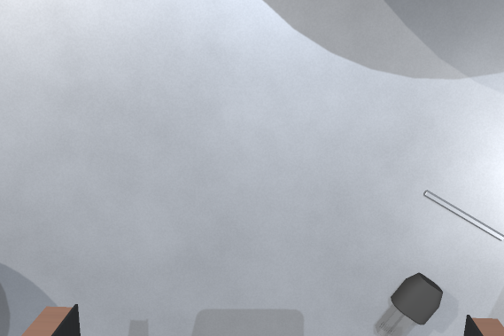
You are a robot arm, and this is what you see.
the plug depth (cm) = 22
the driver bit horizontal offset from tool tip (cm; use signs: + is right) = +8
the plug horizontal side vs hand = right
